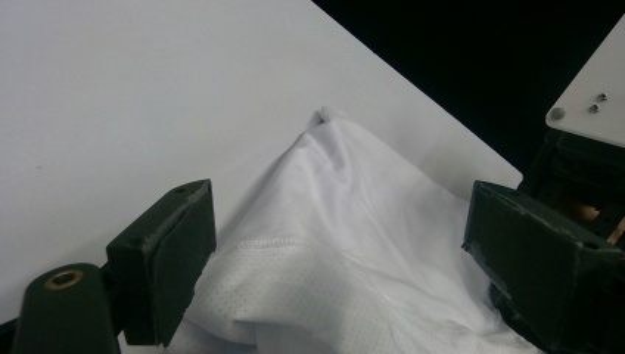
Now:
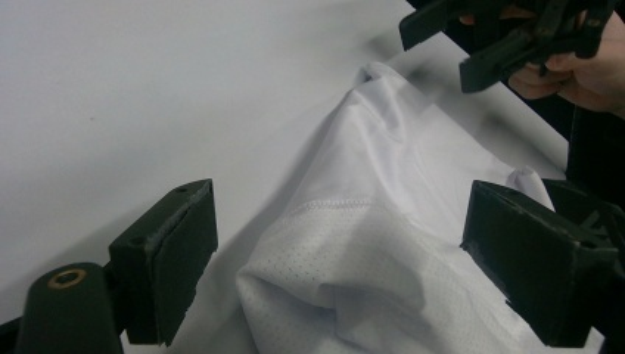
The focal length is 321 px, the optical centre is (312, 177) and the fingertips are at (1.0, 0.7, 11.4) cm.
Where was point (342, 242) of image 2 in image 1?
[260, 280]
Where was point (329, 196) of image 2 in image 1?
[258, 237]
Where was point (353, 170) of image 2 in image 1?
[285, 211]
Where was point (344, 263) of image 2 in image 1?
[257, 300]
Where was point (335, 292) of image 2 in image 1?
[255, 329]
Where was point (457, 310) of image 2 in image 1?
[374, 342]
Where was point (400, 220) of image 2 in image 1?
[327, 257]
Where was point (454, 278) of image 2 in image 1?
[379, 310]
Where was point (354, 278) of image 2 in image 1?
[265, 314]
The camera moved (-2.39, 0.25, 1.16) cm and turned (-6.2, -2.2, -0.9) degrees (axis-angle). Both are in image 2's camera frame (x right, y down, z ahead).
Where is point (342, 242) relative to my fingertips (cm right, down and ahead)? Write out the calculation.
Same point in image 1: (260, 280)
Lens distortion: small
Without the rotation = (260, 280) rotated by (6.2, 2.2, 0.9) degrees = (273, 242)
Disparity in x = 273 − 342 = -69 px
Pixels from centre = 273 − 312 = -39 px
Depth = (focal length × move right − pixels from centre × move ahead) / disparity = (321 × (-2.39) − (-39) × 1.16) / (-69) = (-767.19 − (-45.24)) / (-69) = -721.95 / (-69) = 10.5 cm
Right of the camera = (x − centre x) × depth / focal length = (342 − 312) × 10.5 / 321 = 1.0 cm
Down from the camera = (y − centre y) × depth / focal length = (242 − 177) × 10.5 / 321 = 2.1 cm
Offset = (right, down, depth) − fingertips = (1.0, 2.1, 10.5) − (1.0, 0.7, 11.4) = (0.0, 1.4, -0.9) cm
Between the fingers? maybe
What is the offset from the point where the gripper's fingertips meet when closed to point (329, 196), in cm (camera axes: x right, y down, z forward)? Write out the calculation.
Same point in image 1: (258, 237)
Lens distortion: small
Without the rotation = (258, 237) rotated by (6.2, 2.2, 0.9) degrees = (271, 201)
Disparity in x = 271 − 329 = -58 px
Pixels from centre = 271 − 312 = -41 px
Depth = (focal length × move right − pixels from centre × move ahead) / disparity = (321 × (-2.39) − (-41) × 1.16) / (-58) = (-767.19 − (-47.56)) / (-58) = -719.63 / (-58) = 12.4 cm
Right of the camera = (x − centre x) × depth / focal length = (329 − 312) × 12.4 / 321 = 0.7 cm
Down from the camera = (y − centre y) × depth / focal length = (196 − 177) × 12.4 / 321 = 0.7 cm
Offset = (right, down, depth) − fingertips = (0.7, 0.7, 12.4) − (1.0, 0.7, 11.4) = (-0.3, 0.0, 1.0) cm
Between the fingers? maybe
